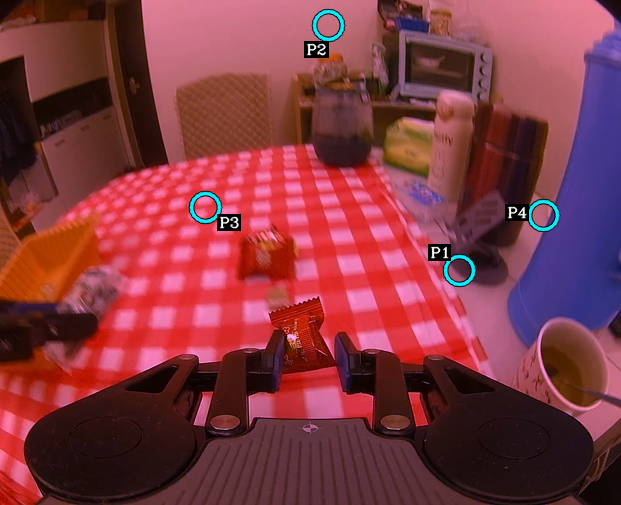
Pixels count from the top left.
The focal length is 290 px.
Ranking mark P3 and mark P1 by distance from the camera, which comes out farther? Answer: Mark P3
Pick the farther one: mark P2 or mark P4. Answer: Mark P2
